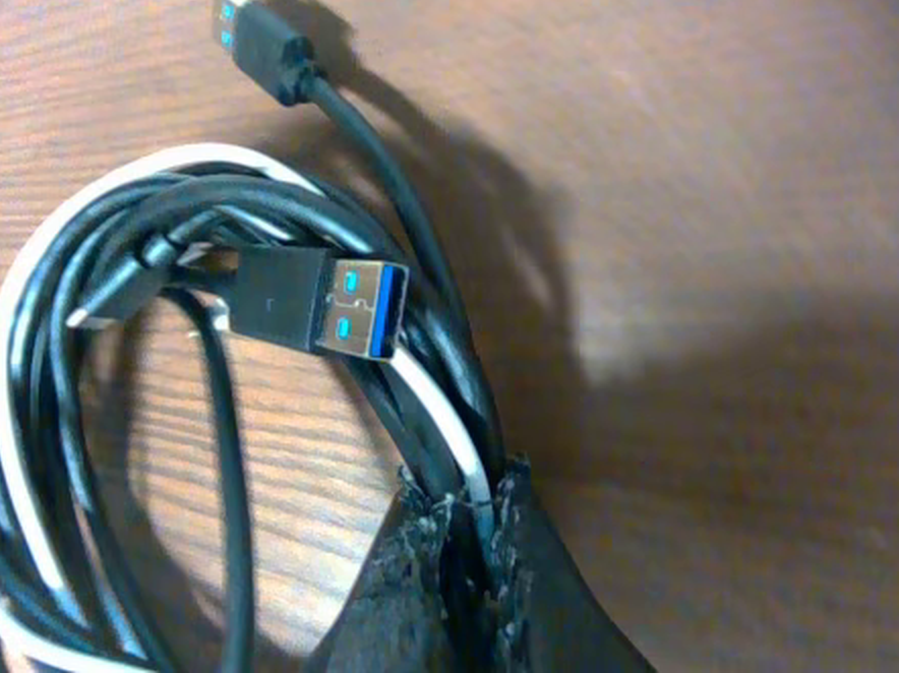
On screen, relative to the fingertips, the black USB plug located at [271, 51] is higher.
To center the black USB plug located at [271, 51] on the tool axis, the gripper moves 3 centimetres left and 6 centimetres up.
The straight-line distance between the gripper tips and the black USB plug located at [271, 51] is 9 centimetres.
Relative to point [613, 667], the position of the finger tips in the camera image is higher.
